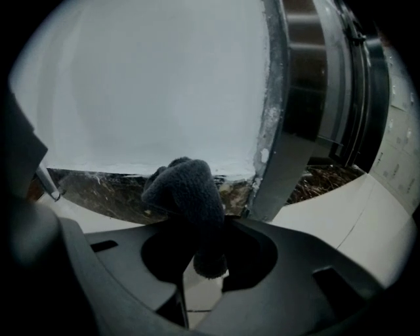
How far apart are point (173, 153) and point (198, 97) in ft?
0.22

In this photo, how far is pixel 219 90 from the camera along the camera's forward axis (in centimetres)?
9.0

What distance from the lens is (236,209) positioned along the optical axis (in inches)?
5.30

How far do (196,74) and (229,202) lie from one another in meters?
0.16

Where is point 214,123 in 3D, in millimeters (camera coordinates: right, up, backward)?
(5, 47, -105)

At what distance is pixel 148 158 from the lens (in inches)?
4.46

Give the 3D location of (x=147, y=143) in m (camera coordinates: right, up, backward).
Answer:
(-0.074, 0.026, -0.104)

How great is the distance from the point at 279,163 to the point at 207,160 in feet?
0.27

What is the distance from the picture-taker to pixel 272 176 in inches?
4.04

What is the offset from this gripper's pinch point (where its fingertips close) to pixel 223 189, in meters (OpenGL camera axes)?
(0.024, 0.023, -0.011)

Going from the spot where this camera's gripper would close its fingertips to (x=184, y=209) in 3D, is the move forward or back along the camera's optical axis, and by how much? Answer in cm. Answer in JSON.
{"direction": "back", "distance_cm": 2.7}

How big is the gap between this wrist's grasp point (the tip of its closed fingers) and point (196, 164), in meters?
0.06

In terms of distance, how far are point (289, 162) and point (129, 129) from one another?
193 mm

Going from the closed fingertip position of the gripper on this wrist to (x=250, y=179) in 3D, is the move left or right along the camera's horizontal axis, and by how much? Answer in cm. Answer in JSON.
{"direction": "right", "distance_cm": 5.6}

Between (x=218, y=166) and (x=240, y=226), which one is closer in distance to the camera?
(x=240, y=226)

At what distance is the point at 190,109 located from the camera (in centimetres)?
9.8

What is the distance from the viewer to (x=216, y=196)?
89 millimetres

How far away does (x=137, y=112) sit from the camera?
0.304ft

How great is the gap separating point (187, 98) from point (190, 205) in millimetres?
106

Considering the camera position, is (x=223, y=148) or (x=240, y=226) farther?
(x=223, y=148)

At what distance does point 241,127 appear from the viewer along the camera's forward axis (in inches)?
4.22

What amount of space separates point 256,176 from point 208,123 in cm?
8.2

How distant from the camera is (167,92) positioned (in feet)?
0.29

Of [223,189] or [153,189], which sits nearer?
[153,189]

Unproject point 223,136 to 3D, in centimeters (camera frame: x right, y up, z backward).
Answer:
(1.6, 3.3, -11.1)
